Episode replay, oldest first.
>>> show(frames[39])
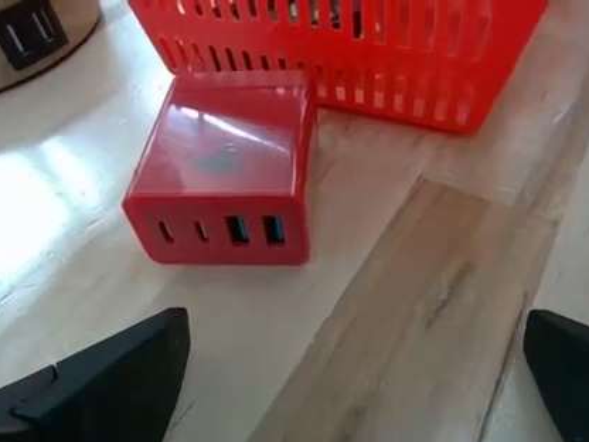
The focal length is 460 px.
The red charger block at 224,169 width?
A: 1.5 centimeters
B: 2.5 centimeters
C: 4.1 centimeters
C

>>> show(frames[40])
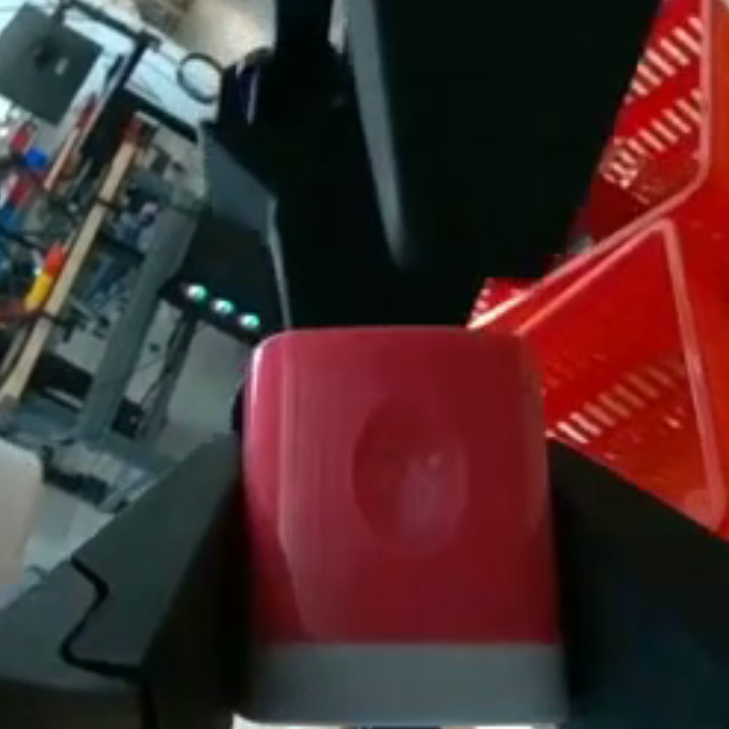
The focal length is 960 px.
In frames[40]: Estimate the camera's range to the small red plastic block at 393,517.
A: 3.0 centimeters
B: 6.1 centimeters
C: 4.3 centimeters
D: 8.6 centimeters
D

